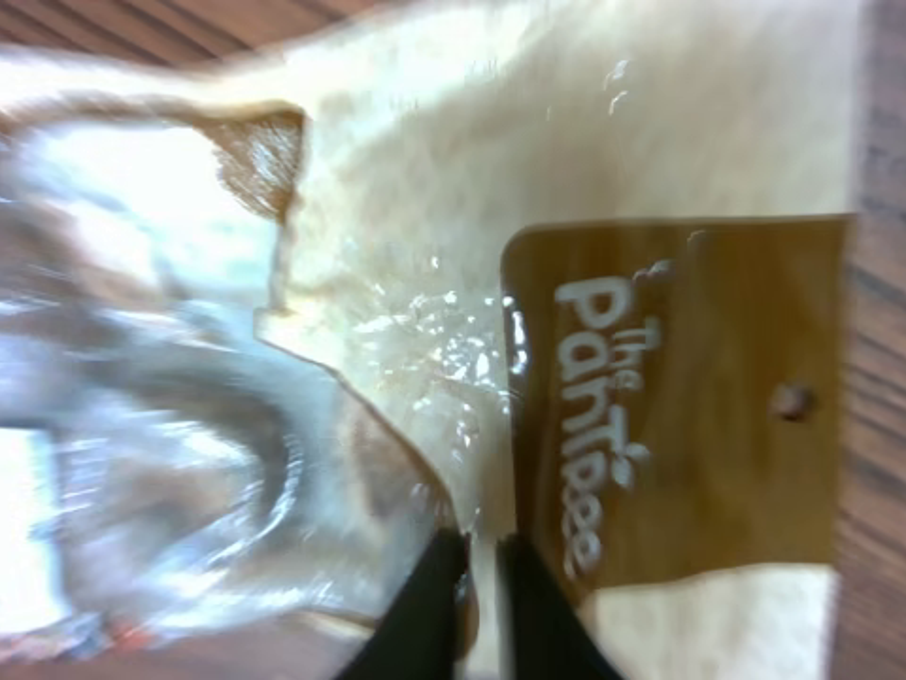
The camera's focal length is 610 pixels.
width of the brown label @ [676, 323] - 6.4 cm
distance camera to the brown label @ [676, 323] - 12.0 cm
